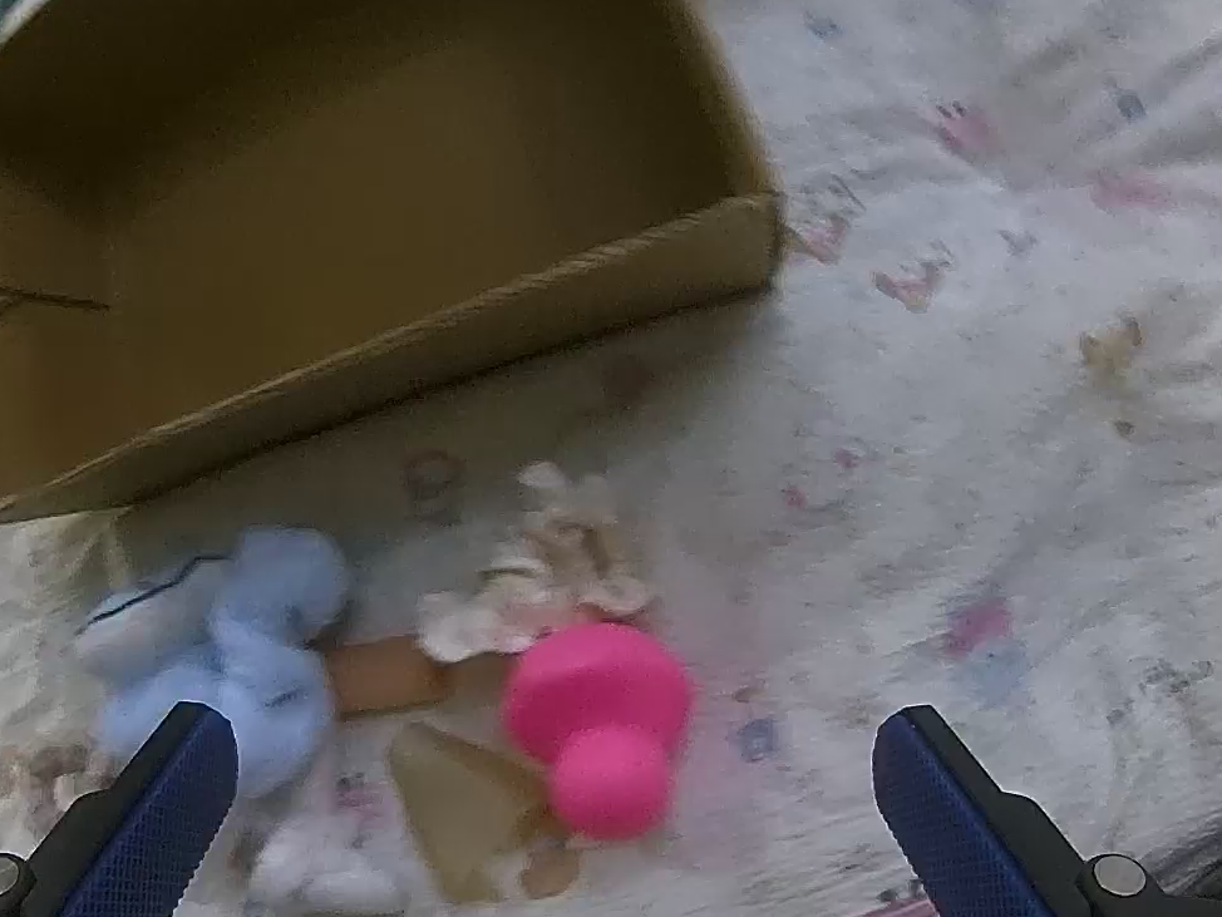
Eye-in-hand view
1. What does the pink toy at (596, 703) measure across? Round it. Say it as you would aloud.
four centimetres
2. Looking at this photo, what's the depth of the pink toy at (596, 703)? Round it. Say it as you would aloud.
seventeen centimetres
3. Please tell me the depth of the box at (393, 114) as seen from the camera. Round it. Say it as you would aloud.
twenty-seven centimetres
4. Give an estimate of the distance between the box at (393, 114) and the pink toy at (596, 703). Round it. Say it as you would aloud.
twenty-three centimetres
